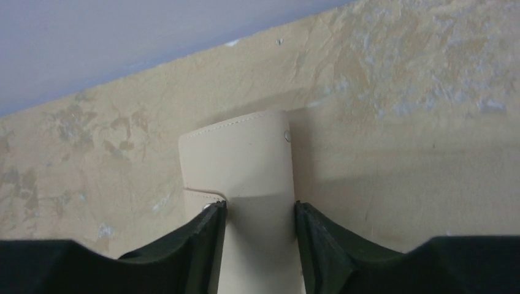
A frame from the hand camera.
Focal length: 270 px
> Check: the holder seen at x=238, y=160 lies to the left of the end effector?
yes
